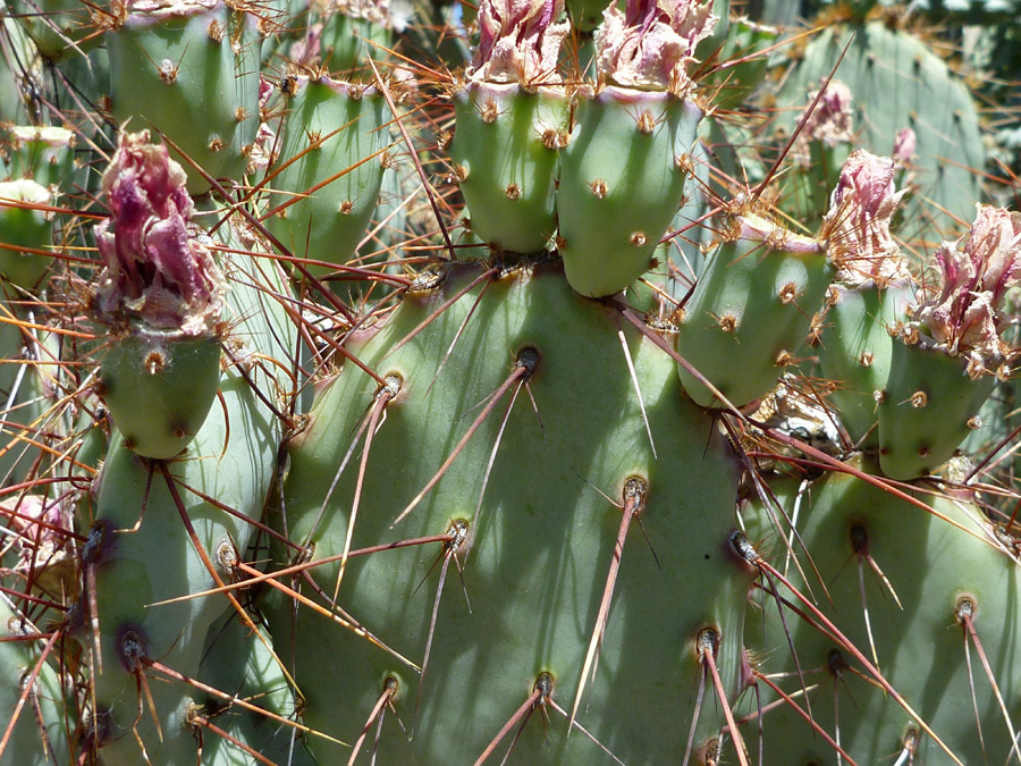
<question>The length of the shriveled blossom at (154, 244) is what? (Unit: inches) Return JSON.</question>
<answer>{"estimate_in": 1.5}</answer>
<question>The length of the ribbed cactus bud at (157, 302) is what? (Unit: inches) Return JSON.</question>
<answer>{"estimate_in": 2.5}</answer>
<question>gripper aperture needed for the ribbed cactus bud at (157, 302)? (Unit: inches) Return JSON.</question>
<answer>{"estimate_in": 1.0}</answer>
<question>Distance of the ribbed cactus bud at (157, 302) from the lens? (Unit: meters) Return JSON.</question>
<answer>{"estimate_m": 0.300}</answer>
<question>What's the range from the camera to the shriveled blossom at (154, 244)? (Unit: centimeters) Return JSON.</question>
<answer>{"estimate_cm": 29.5}</answer>
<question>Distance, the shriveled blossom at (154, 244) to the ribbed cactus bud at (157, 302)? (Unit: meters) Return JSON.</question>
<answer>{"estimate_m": 0.012}</answer>
